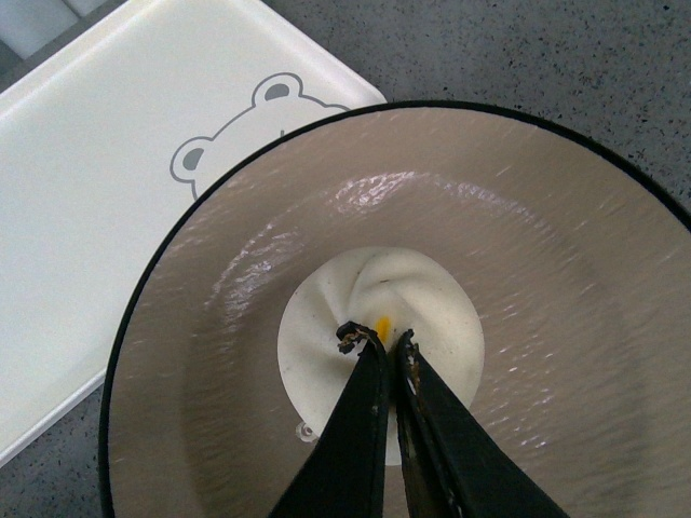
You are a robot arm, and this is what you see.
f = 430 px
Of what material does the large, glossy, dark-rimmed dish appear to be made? Glazed ceramic
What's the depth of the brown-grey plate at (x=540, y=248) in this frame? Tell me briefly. It's 0.162 meters away.
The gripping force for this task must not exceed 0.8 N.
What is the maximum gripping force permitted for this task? The maximum permitted gripping force is 0.8 N.
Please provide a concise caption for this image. A dark two-fingered gripper reaches towards a pale bun on a dark-rimmed plate, beside a white tray bearing a bear outline.
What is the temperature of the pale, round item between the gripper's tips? The temperature of that item cannot be determined from the photograph.
